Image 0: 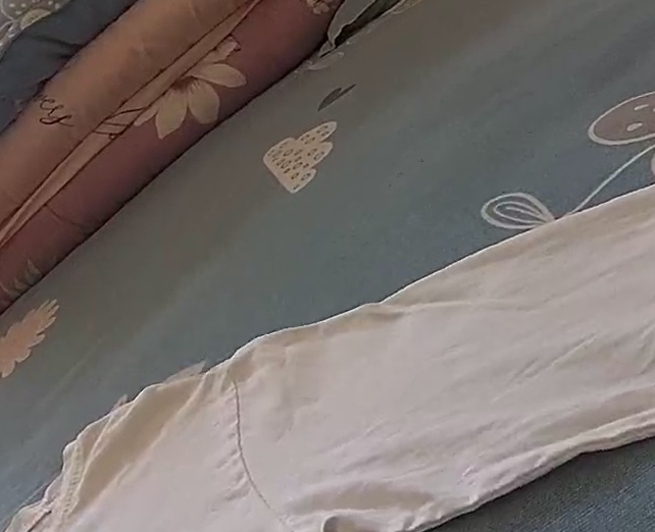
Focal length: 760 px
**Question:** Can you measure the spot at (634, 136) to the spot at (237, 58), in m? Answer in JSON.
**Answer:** {"result_m": 0.660}

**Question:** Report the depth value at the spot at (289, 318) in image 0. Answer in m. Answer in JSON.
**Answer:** {"result_m": 0.436}

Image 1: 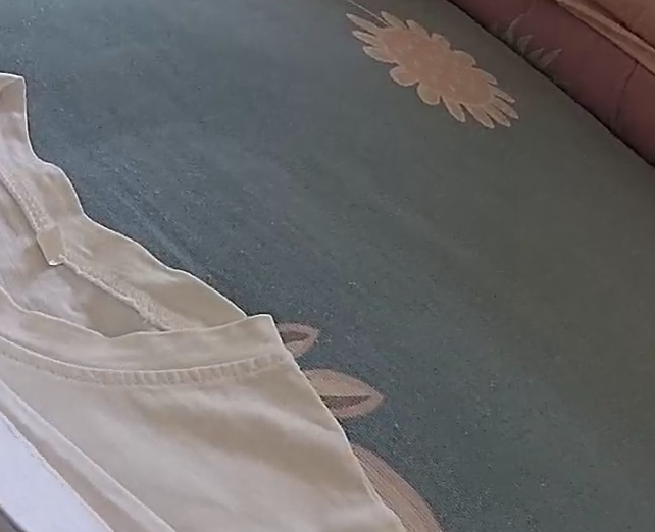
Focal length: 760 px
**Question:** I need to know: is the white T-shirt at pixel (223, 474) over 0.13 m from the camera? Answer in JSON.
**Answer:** {"result": true}

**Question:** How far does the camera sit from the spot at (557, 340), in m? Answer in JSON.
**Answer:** {"result_m": 0.368}

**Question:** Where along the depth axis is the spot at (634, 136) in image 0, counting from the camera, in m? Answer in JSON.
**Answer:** {"result_m": 0.376}

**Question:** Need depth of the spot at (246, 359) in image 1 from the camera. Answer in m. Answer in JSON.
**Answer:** {"result_m": 0.261}

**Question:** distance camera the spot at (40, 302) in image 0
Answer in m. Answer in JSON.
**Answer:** {"result_m": 0.864}

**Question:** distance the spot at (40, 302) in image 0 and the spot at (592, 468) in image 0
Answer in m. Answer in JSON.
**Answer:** {"result_m": 0.764}

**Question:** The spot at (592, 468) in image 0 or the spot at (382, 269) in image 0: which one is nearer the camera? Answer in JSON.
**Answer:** {"result": "spot at (592, 468) in image 0"}

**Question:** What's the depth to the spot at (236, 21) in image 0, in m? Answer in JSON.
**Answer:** {"result_m": 0.950}

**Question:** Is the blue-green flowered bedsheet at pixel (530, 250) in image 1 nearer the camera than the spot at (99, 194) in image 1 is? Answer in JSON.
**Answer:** {"result": false}

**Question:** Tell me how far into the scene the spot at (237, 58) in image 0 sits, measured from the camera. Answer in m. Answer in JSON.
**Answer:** {"result_m": 0.946}

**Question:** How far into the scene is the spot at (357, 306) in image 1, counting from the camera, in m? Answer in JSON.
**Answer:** {"result_m": 0.320}

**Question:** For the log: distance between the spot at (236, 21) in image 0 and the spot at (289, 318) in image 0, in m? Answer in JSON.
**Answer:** {"result_m": 0.629}

